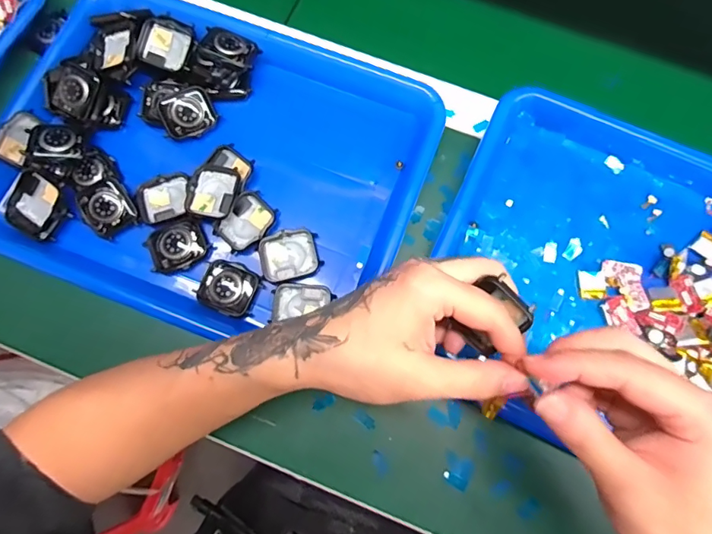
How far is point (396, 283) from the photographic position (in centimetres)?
24.2

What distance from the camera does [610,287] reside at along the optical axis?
0.355m

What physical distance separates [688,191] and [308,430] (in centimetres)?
36.0

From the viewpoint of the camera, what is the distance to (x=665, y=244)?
362 mm

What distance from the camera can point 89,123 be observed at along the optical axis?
1.213 feet

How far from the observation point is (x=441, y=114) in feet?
1.176

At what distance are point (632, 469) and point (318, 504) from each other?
31.6cm

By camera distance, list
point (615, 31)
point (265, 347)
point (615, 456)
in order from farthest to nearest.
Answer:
point (615, 31) → point (265, 347) → point (615, 456)

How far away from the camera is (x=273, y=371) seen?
255mm

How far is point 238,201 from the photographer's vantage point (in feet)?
1.212

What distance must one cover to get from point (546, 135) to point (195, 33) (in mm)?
312

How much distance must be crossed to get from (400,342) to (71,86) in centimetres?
32.3

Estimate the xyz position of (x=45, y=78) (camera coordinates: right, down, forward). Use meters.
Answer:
(-0.250, -0.154, 0.362)

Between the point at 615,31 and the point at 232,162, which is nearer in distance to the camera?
the point at 232,162

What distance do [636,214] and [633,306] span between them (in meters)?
0.077

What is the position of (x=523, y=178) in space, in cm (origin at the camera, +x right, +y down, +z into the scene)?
(14.0, -7.6, 37.4)

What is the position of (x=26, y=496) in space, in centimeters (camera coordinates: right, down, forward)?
(-19.0, 13.0, 28.2)

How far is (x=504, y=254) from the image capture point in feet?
1.186

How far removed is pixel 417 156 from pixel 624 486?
9.78 inches

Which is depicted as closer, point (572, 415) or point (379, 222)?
point (572, 415)

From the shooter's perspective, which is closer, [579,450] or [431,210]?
[579,450]

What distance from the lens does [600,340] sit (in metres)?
0.235

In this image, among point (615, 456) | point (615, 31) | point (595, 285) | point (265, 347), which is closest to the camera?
point (615, 456)
